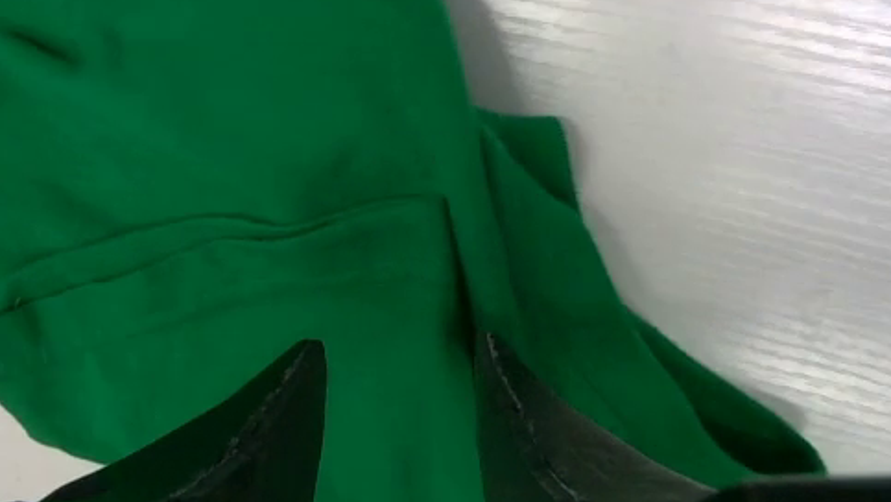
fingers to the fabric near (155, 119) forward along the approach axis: 3.0 in
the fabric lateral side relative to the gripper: left
